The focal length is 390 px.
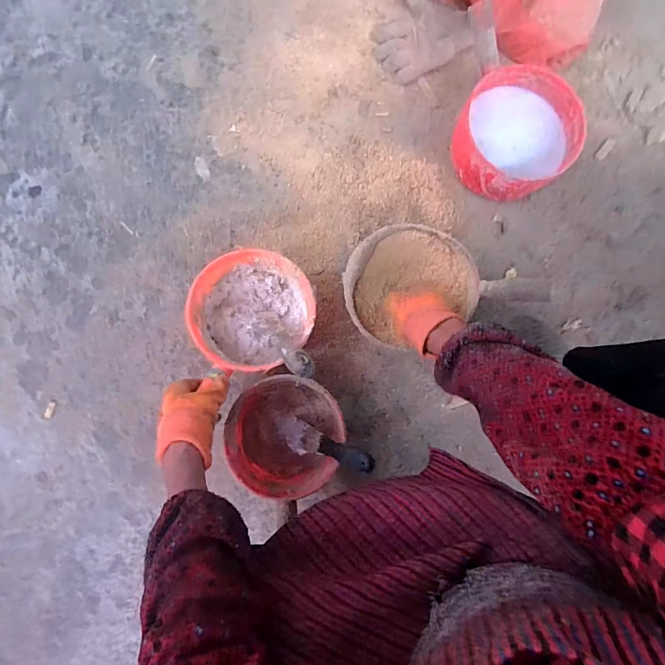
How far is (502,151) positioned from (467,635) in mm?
724

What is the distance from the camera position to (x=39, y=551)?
2.162 ft

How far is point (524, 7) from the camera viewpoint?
0.717 m

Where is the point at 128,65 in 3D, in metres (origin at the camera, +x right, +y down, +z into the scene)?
(-0.408, -0.533, 0.787)

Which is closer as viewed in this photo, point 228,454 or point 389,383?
point 228,454

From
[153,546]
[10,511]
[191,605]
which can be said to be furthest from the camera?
[10,511]

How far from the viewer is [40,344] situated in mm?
696

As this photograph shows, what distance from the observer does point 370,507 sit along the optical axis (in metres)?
0.482

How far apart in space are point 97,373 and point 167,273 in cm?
21.5

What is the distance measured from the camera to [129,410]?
689 millimetres

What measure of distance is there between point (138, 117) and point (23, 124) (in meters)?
0.222

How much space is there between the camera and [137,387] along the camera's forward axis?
2.282ft

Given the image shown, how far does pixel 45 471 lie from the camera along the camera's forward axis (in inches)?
26.30

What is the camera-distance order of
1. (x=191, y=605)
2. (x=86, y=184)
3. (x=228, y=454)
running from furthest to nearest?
1. (x=86, y=184)
2. (x=228, y=454)
3. (x=191, y=605)

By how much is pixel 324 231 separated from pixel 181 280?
0.279m

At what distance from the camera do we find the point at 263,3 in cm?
81.0

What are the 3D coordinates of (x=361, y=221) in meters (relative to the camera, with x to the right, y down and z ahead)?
(0.055, -0.209, 0.741)

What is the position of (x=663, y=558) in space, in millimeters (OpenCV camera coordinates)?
(189, 129, 224)

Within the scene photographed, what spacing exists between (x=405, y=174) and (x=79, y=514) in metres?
0.837

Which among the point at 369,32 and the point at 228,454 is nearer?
the point at 228,454

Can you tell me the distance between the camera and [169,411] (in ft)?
1.646

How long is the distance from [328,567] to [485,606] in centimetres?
16.9

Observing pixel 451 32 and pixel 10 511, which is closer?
pixel 10 511
